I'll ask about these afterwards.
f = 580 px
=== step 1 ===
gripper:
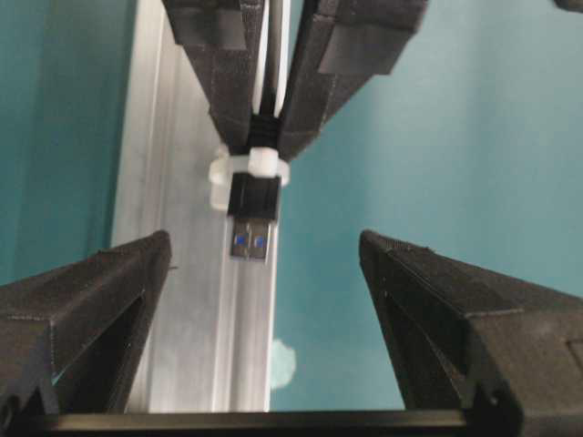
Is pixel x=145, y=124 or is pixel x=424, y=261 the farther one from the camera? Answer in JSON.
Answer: {"answer": "pixel x=145, y=124"}
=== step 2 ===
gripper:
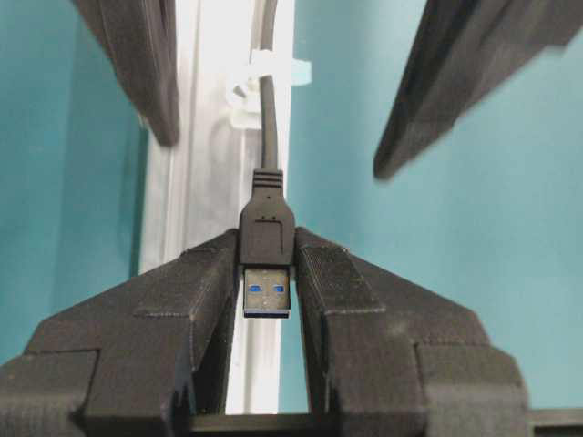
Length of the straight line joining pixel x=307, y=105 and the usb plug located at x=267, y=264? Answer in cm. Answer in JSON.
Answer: {"answer_cm": 14.1}
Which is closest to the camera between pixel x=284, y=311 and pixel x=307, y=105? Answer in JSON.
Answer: {"answer": "pixel x=284, y=311"}
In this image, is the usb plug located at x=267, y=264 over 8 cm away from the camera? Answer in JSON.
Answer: {"answer": true}
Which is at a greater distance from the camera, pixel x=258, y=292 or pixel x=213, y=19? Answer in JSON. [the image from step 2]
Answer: {"answer": "pixel x=213, y=19"}
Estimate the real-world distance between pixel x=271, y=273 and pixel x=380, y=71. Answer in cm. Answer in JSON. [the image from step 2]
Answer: {"answer_cm": 16.1}
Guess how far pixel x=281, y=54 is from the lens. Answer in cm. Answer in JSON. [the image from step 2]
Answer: {"answer_cm": 26.4}
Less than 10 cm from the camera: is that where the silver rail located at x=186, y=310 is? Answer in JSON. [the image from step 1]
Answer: {"answer": false}
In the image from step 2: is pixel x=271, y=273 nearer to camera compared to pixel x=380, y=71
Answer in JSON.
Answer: {"answer": true}
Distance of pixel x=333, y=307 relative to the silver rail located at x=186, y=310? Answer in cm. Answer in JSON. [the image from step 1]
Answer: {"answer_cm": 6.1}
